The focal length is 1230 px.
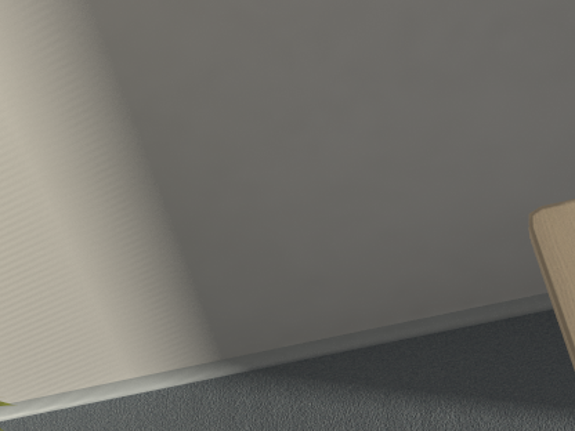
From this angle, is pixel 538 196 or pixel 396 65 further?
pixel 538 196

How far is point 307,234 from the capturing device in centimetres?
291

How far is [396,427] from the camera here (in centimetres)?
291

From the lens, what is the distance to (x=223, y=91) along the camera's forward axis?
264cm

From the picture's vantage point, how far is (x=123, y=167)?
2.75 meters

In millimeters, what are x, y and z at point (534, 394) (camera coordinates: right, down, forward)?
(568, 417, 2898)

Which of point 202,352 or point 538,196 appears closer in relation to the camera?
point 538,196

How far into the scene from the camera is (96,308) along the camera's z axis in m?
3.01

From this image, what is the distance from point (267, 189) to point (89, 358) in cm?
70

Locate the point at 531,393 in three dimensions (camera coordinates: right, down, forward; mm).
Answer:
(562, 414, 2903)

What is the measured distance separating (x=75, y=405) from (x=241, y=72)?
42.7 inches

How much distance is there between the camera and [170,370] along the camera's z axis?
10.4 ft

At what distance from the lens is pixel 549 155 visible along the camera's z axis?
2826 mm

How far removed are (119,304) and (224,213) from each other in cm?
38

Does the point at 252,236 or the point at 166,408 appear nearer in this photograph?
the point at 252,236

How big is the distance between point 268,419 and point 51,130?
902 millimetres

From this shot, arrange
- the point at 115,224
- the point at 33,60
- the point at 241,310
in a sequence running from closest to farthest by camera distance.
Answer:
the point at 33,60 → the point at 115,224 → the point at 241,310

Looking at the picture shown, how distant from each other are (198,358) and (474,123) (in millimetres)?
936

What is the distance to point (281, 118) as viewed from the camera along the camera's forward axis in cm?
270

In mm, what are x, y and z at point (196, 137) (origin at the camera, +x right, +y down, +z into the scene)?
(-200, -171, 2712)

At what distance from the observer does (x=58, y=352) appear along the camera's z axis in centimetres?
310

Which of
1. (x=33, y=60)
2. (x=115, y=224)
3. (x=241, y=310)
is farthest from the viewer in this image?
(x=241, y=310)

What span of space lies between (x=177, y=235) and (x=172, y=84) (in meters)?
0.42
